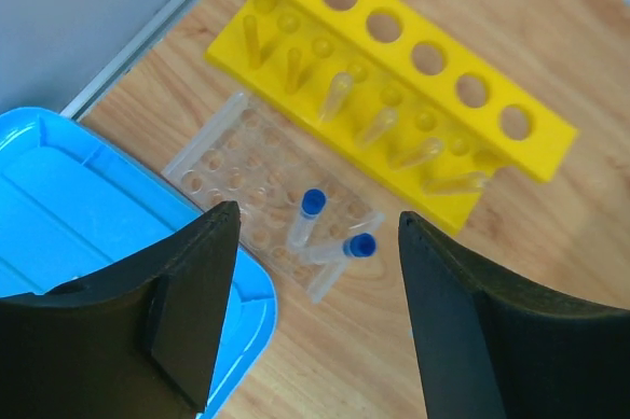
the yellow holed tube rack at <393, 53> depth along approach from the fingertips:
5 inches
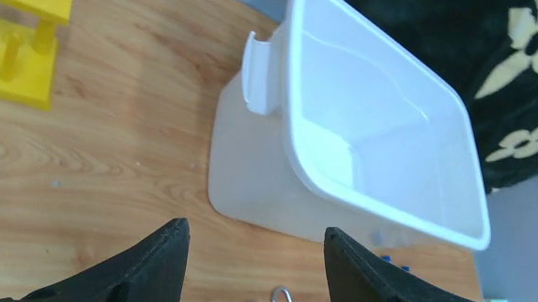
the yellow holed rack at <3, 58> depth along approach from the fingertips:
8 inches
